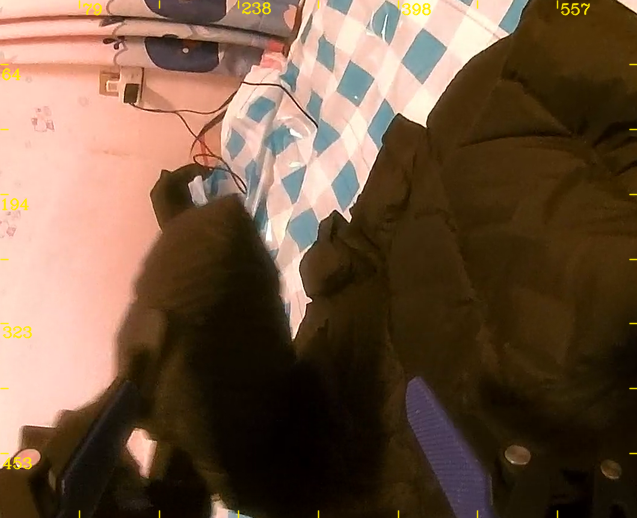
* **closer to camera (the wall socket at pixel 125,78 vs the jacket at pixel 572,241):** the jacket
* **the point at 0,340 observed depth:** 70.1 centimeters
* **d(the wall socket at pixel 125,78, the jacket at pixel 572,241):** 118.3 centimeters
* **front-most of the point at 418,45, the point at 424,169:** the point at 424,169
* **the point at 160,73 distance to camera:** 93.9 centimeters
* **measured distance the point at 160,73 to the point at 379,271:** 96.4 centimeters
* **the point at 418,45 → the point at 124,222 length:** 100.1 centimeters
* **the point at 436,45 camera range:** 34.5 centimeters
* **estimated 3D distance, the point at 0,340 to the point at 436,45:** 113.1 centimeters
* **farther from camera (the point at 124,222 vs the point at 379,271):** the point at 124,222
